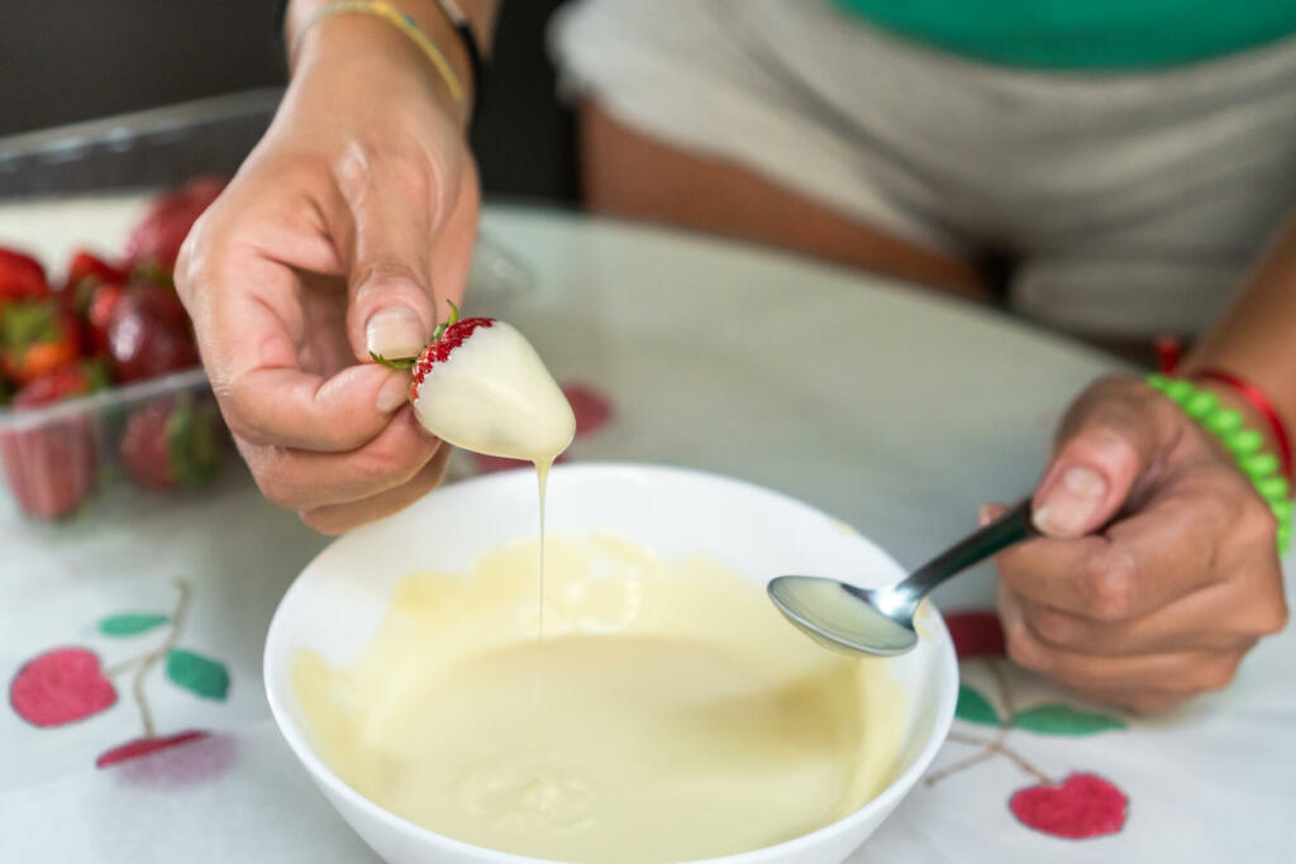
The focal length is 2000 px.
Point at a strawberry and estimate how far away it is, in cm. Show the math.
Location: (489, 390)
Opposite edges: (375, 357), (570, 442)
Span in pixels = sqrt((570 - 375)^2 + (442 - 357)^2) = 213 px
Physical span: about 4.7 cm
Distance from the camera = focal length * physical span / span in pixels = 2000 * 4.7 / 213 = 44.1 cm
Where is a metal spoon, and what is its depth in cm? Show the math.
Location: (887, 604)
Opposite edges: (803, 630), (1035, 531)
Span in pixels = sqrt((1035 - 803)^2 + (630 - 531)^2) = 252 px
Physical span: about 5.9 cm
Distance from the camera = focal length * physical span / span in pixels = 2000 * 5.9 / 252 = 46.8 cm
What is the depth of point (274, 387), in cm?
45.2
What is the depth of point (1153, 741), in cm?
48.9
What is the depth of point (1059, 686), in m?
0.508
